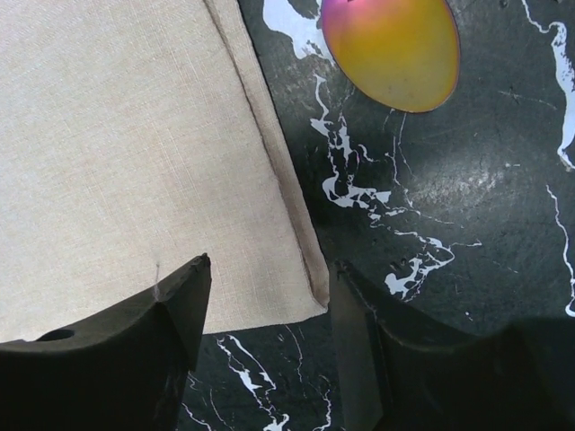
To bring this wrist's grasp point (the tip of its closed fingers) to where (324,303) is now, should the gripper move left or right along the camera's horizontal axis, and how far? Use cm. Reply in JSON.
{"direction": "right", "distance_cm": 2.7}

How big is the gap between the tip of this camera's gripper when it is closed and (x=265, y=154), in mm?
57

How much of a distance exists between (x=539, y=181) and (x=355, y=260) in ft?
0.287

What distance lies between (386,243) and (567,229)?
78 millimetres

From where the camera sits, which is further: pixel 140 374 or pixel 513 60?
pixel 513 60

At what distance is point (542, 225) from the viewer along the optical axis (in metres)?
0.171

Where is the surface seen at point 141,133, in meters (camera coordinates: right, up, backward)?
(-0.072, 0.040, -0.191)

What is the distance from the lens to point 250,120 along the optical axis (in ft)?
0.582

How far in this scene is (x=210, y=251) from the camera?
20.5 cm

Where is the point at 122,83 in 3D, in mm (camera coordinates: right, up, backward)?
(-78, 62, -184)

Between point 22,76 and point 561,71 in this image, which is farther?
point 22,76

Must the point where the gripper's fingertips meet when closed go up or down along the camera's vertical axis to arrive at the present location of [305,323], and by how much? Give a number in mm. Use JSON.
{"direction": "down", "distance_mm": 39}

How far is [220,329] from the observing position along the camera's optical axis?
8.75 inches

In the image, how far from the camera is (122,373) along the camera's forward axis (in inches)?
2.63

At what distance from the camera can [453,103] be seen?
0.161 metres

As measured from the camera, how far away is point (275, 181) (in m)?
0.185

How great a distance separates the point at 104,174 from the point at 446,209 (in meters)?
0.171

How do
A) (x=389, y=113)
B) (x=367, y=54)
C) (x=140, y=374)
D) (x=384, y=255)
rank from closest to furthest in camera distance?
1. (x=140, y=374)
2. (x=367, y=54)
3. (x=389, y=113)
4. (x=384, y=255)

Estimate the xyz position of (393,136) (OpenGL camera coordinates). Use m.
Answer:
(0.046, 0.034, -0.170)

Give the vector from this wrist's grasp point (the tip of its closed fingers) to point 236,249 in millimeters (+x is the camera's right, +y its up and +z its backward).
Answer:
(-18, 2, -54)

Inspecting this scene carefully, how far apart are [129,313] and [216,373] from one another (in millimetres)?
166

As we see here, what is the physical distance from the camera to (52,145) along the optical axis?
20.2cm

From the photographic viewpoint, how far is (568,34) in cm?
14.5

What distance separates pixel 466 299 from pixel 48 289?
240 mm

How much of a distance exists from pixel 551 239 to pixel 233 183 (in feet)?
0.484

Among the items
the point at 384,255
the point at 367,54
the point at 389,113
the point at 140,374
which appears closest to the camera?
the point at 140,374

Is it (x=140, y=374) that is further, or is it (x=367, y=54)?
(x=367, y=54)
